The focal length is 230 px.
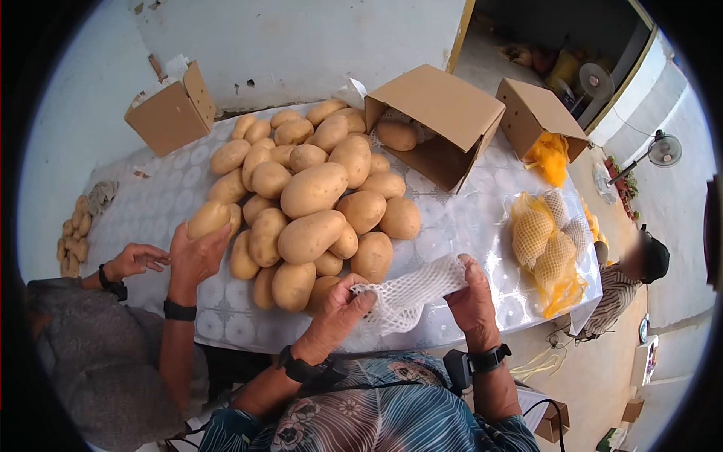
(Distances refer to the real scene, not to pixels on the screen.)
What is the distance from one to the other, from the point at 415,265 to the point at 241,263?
34.8cm

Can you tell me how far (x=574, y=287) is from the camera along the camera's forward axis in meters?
0.429

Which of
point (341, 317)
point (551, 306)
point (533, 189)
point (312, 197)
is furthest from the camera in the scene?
point (533, 189)

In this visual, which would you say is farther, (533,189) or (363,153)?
(533,189)

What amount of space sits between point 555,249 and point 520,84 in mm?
542

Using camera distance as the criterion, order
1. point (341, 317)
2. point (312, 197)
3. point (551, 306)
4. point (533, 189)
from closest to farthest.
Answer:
point (341, 317), point (312, 197), point (551, 306), point (533, 189)

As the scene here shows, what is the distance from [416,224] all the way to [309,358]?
305mm

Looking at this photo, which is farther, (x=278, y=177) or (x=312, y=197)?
(x=278, y=177)

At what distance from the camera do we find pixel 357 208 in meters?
0.411

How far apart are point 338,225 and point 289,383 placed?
0.250m

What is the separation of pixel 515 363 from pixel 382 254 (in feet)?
4.039

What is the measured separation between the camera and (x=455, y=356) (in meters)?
0.302

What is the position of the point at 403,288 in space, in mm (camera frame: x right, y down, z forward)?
(47, 79, 320)

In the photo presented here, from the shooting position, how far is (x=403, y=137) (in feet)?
1.718

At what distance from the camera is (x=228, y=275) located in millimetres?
438

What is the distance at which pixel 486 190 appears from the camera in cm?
54.1

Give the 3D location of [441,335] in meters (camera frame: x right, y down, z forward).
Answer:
(0.140, 0.201, 0.408)

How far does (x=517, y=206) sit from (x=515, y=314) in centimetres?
27.0

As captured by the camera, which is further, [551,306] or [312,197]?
[551,306]

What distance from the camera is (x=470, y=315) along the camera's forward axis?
0.310 metres

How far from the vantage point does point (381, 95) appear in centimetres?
45.0

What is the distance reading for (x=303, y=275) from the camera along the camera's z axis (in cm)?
36.0

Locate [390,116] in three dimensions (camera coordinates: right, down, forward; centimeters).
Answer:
(5.1, -29.6, 53.4)
